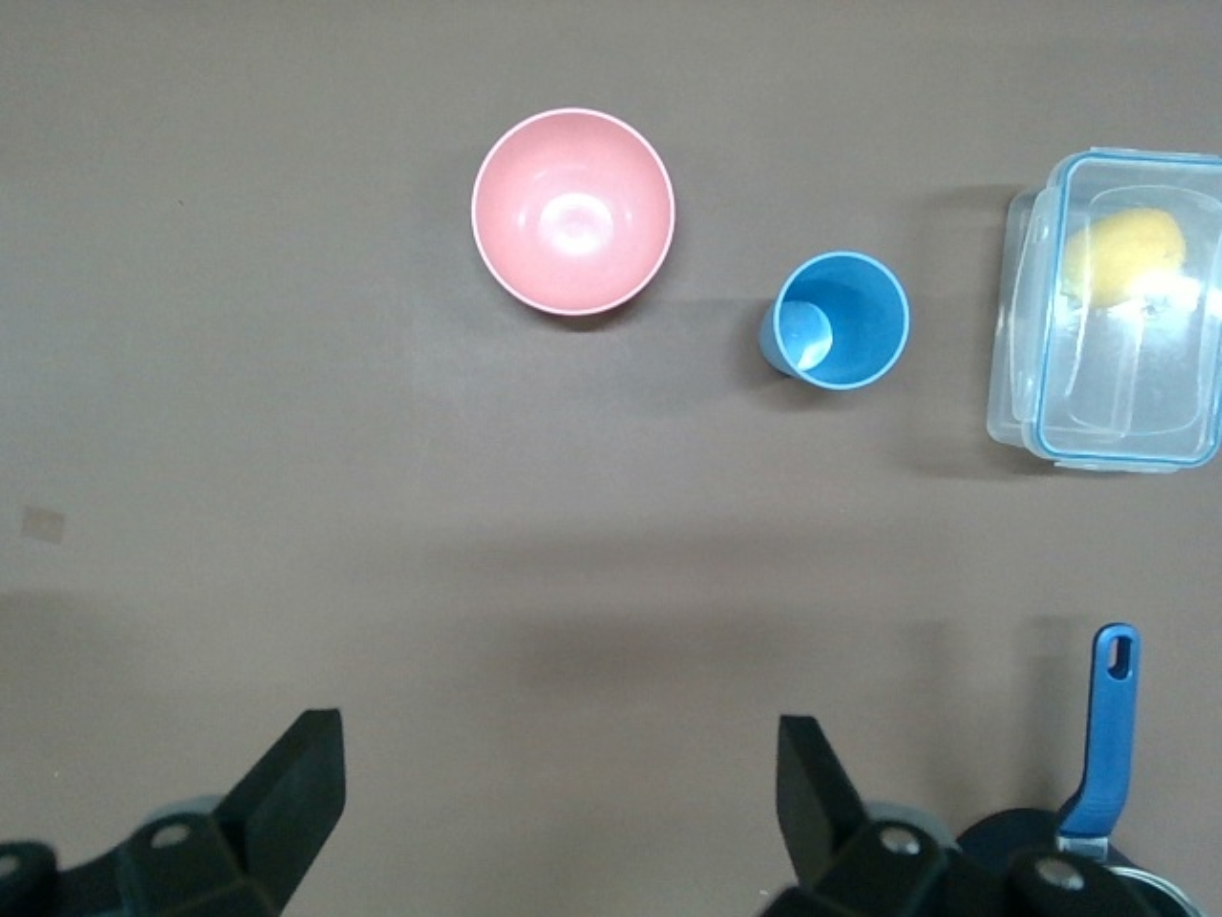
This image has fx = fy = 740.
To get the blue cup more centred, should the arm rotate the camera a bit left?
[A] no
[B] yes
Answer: A
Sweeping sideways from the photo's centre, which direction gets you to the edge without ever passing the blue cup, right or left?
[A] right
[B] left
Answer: B
